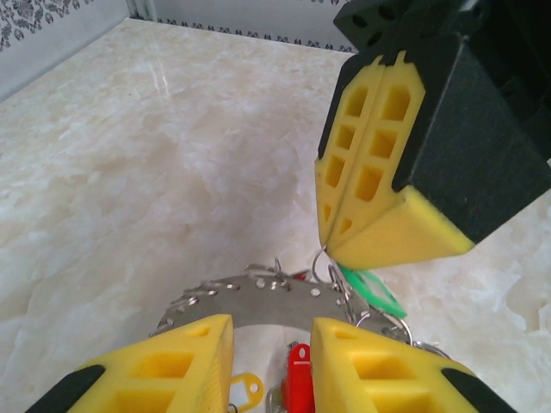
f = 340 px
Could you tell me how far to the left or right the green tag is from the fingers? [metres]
right: 0.036 m
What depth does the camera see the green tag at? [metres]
roughly 0.123 m
